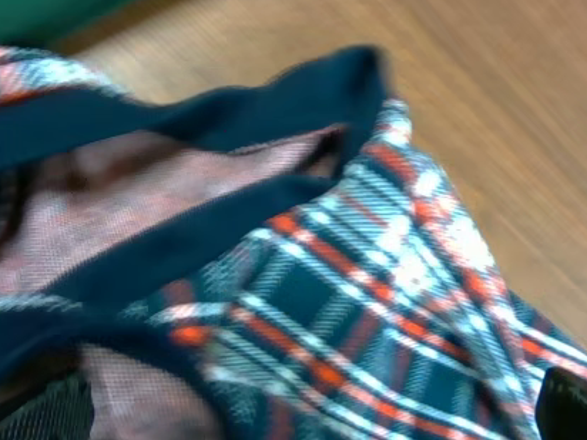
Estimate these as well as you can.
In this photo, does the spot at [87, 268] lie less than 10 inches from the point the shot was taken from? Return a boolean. true
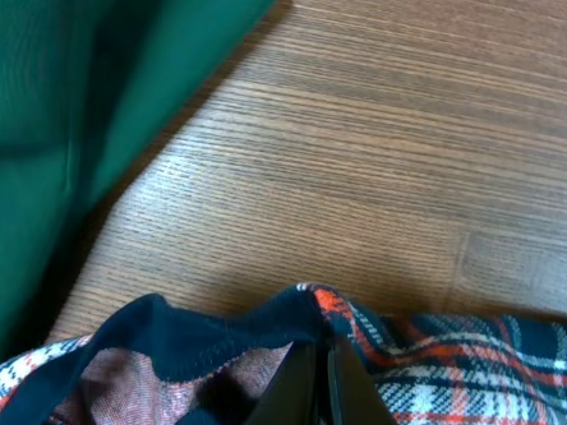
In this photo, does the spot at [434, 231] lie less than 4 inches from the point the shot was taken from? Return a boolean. false
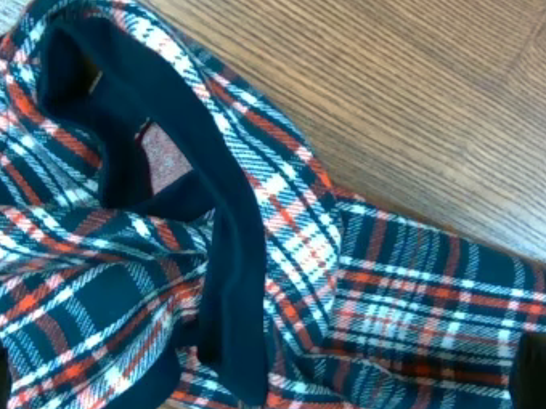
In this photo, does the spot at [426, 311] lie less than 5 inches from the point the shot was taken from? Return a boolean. false
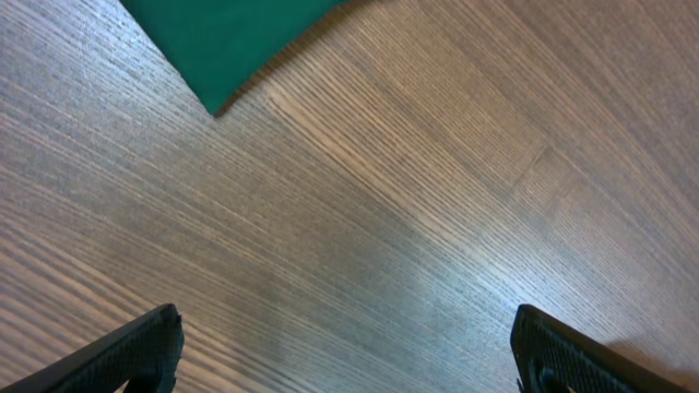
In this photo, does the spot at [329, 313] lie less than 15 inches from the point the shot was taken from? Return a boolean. true
